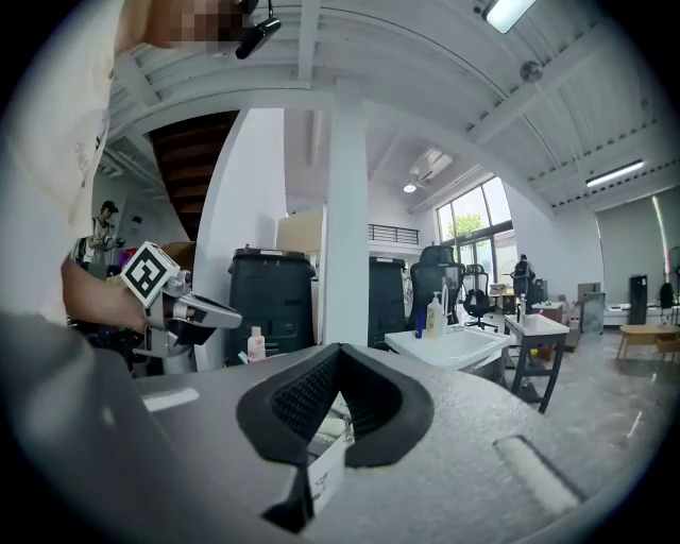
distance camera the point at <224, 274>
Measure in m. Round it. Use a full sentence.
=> Looking through the camera, the point at <224, 274> is about 1.06 metres away.
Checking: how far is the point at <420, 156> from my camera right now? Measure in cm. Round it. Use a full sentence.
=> The estimated depth of the point at <420, 156> from the camera is 462 centimetres.
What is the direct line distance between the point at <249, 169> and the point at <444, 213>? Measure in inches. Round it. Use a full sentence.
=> The segment joining the point at <249, 169> and the point at <444, 213> has a length of 285 inches.
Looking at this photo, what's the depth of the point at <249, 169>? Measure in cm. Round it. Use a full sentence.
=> The distance from the camera to the point at <249, 169> is 130 centimetres.
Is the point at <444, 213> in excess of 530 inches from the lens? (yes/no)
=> No
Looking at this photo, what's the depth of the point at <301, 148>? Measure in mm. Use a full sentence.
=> Relative to the camera, the point at <301, 148> sits at a depth of 5166 millimetres.
